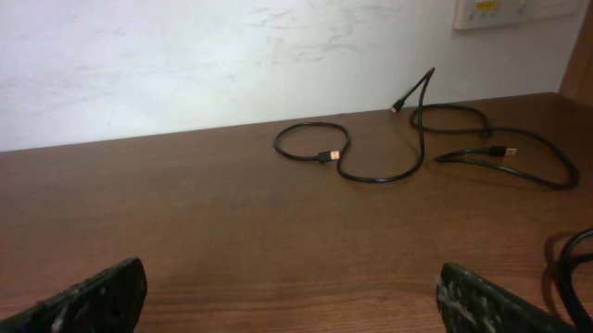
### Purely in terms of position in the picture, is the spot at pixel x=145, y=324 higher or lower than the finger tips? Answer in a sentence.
In the picture, the spot at pixel x=145, y=324 appears lower than the finger tips.

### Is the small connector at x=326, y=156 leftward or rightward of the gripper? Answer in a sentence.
Relative to my fingers, the small connector at x=326, y=156 is on my right.

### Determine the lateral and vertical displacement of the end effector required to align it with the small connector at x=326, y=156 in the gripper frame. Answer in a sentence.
Aligning the claw with the small connector at x=326, y=156 in the gripper's own frame takes 4.9 cm to the right and 11.2 cm down.

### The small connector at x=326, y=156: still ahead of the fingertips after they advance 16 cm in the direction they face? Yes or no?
Yes.

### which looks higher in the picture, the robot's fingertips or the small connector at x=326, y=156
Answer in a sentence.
In the picture, the small connector at x=326, y=156 appears higher than the robot's fingertips.

